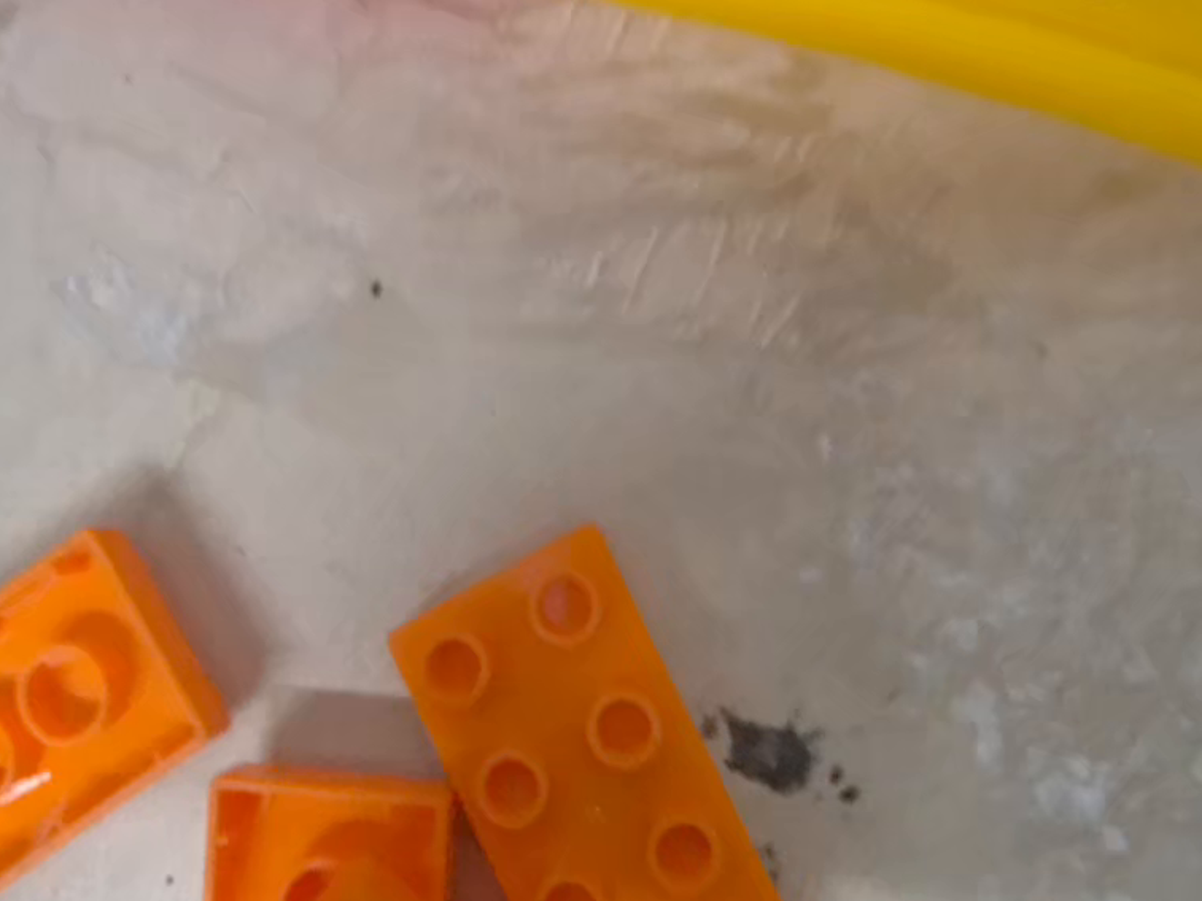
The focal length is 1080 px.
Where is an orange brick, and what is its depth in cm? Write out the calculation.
Pixel: (568, 733)
Endpoints: (492, 866), (710, 761)
Span in pixels = √((710 − 492)² + (866 − 761)²) = 242 px
Actual span ≈ 3.1 cm
Distance = focal length × actual span / span in pixels = 1080 × 3.1 / 242 = 13.8 cm
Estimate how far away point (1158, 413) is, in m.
0.140
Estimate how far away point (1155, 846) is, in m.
0.139
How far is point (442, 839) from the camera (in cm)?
14.1
